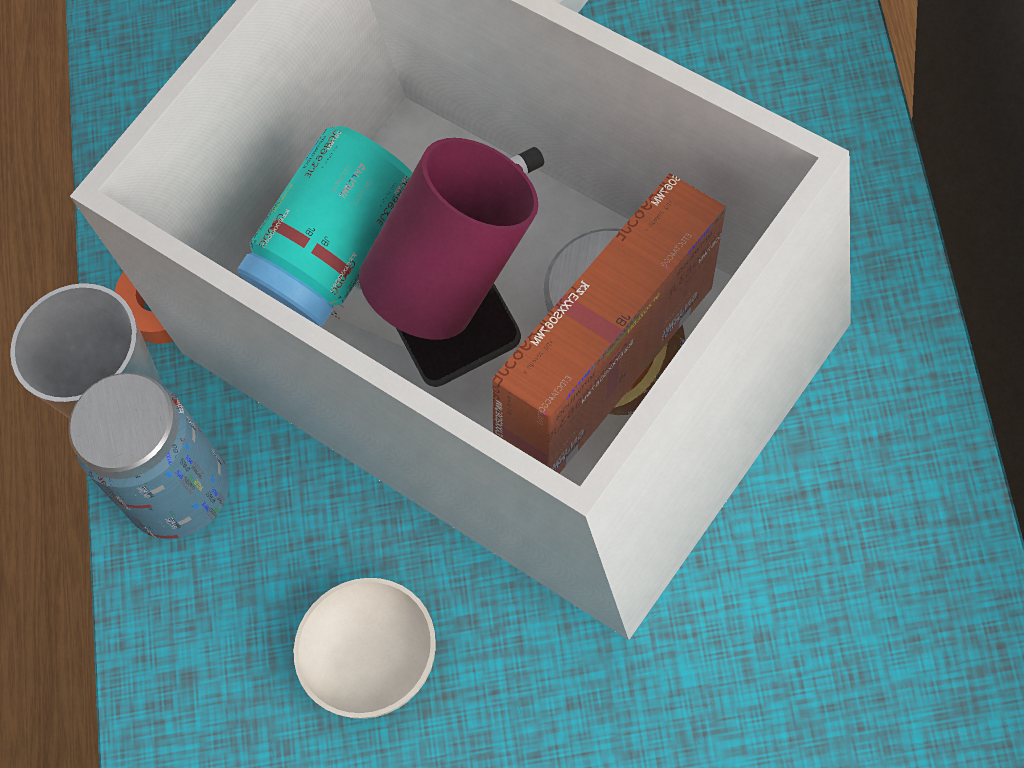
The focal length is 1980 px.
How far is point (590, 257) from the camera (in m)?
1.320
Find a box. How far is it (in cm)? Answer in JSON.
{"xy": [609, 325], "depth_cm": 112.3}
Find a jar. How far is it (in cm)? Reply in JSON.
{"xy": [325, 223], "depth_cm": 121.7}
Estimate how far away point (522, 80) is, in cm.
128.3
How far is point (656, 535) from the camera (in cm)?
117.8
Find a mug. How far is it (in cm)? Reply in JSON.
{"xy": [446, 247], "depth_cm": 115.2}
